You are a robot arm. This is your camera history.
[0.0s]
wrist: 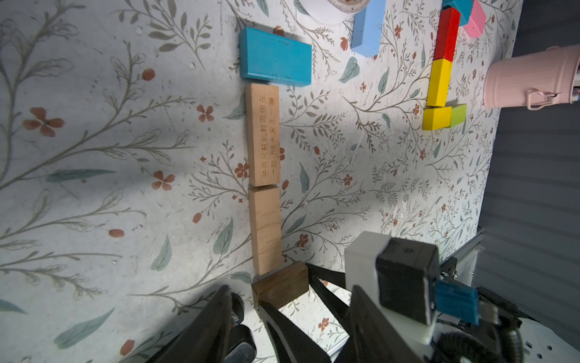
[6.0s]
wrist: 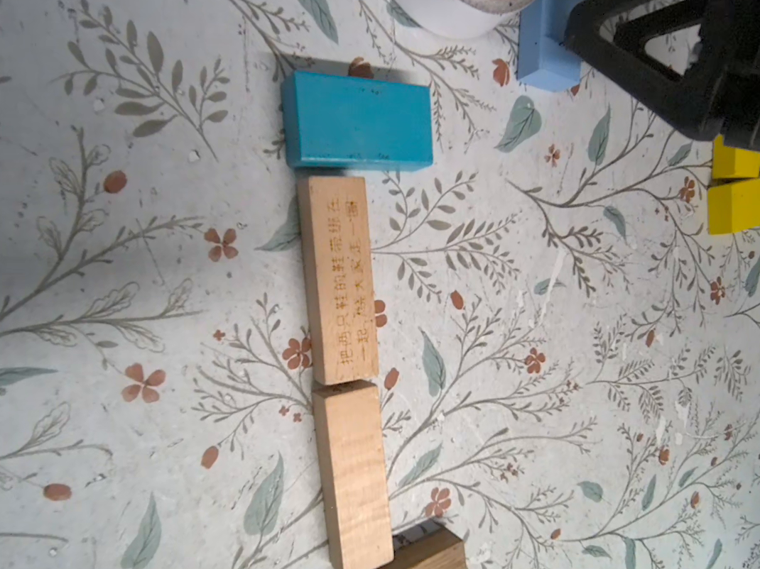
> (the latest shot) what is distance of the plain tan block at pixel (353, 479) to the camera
Roughly 20 centimetres.
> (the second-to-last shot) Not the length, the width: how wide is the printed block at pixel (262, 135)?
About 3 centimetres across.
